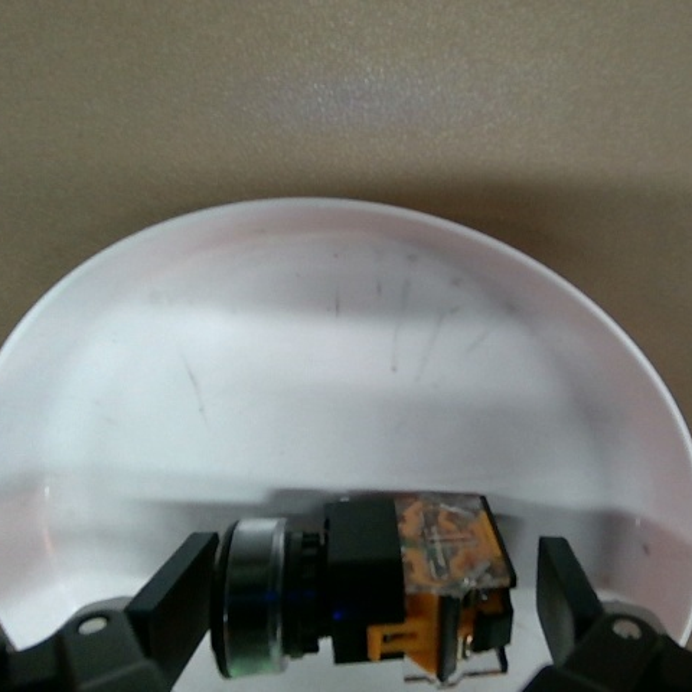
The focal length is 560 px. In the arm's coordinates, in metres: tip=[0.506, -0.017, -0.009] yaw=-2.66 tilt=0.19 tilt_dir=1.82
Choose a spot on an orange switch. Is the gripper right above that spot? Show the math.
Orange switch: at (389, 584)
Going straight down, the gripper lands at: (385, 551)
Gap right in the picture ~ 0.006 m
Gap up in the picture ~ 0.020 m (as if seen from straight overhead; perspective puts the point's pixel below the landing spot)
Picture right, in the arm's axes = (cos(yaw), sin(yaw)) = (cos(-2.66), sin(-2.66)) = (-0.886, -0.463)
Picture up, in the arm's axes = (-sin(yaw), cos(yaw)) = (0.463, -0.886)
Move = gap right * picture right + gap up * picture up = 0.006 * (-0.886, -0.463) + 0.020 * (0.463, -0.886) = (0.004, -0.020) m
New position = tip + move = (0.506, -0.017) + (0.004, -0.020) = (0.510, -0.037) m
Distance to move = sqrt(0.004**2 + (-0.020)**2) = 0.02040 m
Lined up (within 0.02 m)? 0.02040 >= 0.02, so no
